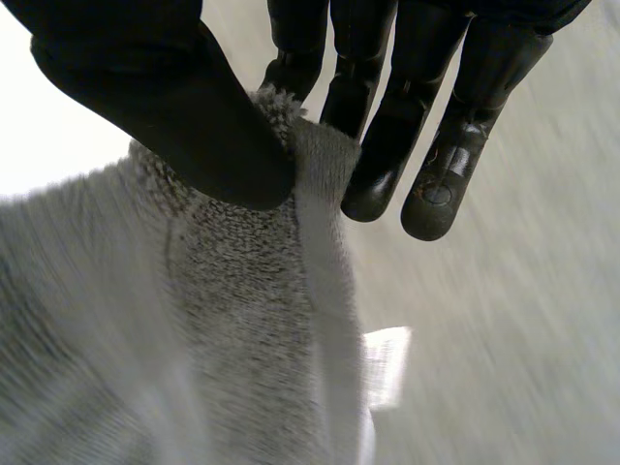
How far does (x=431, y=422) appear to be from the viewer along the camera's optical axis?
598 millimetres

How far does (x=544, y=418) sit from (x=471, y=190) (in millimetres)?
352

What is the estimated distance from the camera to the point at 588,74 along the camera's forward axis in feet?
1.616

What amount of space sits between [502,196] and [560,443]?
37.6 centimetres

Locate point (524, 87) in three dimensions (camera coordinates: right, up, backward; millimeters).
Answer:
(294, 191, -511)

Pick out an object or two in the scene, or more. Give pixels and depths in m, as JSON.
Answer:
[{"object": "white label", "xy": [386, 366], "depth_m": 0.612}]

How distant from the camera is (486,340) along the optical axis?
1.864 feet

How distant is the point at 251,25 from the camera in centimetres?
59.8

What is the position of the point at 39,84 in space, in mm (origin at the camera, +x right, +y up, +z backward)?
(-255, 138, -360)

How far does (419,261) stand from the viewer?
57.9 cm

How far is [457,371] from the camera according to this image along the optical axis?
0.583 meters

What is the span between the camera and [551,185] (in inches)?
20.48

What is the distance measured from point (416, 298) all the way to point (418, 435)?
0.222 meters

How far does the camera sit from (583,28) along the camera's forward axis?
19.21 inches

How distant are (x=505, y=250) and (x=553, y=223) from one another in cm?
7.2
